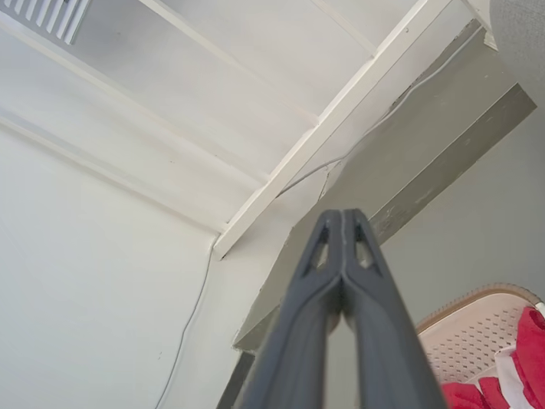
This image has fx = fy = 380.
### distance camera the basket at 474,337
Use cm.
45.0

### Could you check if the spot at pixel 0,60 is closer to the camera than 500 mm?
no

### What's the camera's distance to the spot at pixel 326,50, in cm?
96.4

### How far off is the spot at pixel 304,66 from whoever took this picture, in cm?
99.3

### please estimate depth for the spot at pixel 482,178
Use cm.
65.8

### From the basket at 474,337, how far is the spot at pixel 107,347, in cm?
83.5

